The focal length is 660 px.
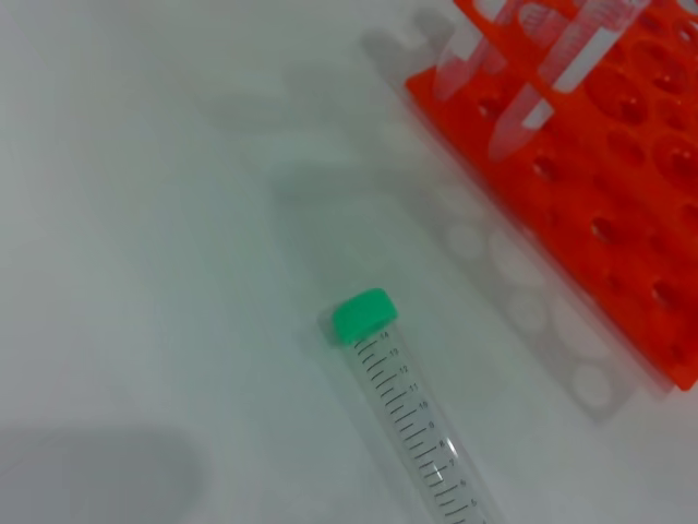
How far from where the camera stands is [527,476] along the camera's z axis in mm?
217

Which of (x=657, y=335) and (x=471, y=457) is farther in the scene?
(x=657, y=335)

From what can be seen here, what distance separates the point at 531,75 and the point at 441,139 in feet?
0.171

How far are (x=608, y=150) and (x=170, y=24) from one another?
0.550 feet

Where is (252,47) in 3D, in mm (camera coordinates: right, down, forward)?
(-35, -87, 267)

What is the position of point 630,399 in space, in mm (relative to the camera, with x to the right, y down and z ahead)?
(106, 49, 247)

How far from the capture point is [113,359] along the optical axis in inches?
7.43

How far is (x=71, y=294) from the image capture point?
19.3 cm

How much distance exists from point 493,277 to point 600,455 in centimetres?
7.1

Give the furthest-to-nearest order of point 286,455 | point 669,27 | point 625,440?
point 669,27
point 625,440
point 286,455

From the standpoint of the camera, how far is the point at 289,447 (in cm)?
19.4

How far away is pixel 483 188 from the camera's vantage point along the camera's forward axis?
0.271 m

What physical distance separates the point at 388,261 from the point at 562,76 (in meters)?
0.086

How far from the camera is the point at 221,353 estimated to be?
20.1cm

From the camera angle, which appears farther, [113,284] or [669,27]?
[669,27]

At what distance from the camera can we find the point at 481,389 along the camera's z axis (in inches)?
8.91

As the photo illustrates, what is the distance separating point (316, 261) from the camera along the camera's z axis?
227mm

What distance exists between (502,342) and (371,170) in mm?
81

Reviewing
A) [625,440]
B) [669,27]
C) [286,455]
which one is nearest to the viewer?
[286,455]

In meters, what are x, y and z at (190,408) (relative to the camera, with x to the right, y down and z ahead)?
(-0.043, 0.041, 0.190)

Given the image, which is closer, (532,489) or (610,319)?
(532,489)

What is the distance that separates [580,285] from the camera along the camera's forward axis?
0.863 feet

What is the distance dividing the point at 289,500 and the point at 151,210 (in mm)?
100
